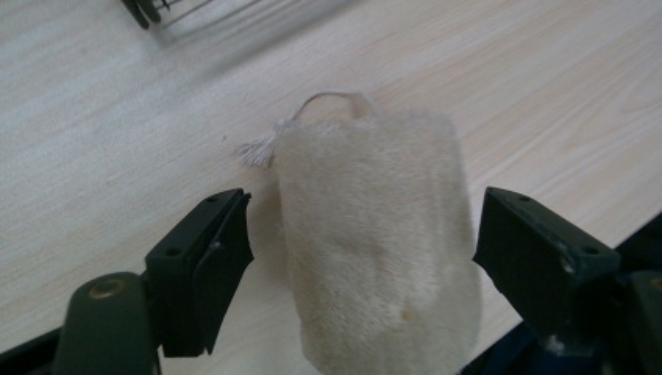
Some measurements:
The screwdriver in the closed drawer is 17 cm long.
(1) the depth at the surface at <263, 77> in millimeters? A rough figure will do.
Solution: 133 millimetres
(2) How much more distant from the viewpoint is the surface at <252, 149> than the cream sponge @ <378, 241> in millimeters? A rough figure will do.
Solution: 58 millimetres
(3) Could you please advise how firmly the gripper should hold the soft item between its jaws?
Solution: Gently, without crushing it
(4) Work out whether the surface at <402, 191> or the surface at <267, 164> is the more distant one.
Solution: the surface at <267, 164>
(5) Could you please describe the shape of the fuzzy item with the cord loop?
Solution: It is roughly rectangular with rounded lower corners.
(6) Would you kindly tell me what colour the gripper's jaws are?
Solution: Black
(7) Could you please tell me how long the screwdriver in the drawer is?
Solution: The screwdriver in the drawer is 17 cm long.
